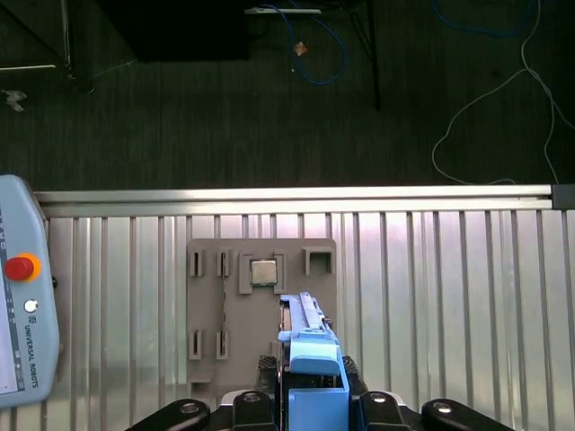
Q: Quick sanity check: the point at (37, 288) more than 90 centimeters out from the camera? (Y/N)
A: N.
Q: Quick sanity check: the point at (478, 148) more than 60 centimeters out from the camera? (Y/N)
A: Y.
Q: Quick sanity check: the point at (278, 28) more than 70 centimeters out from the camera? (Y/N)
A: Y.
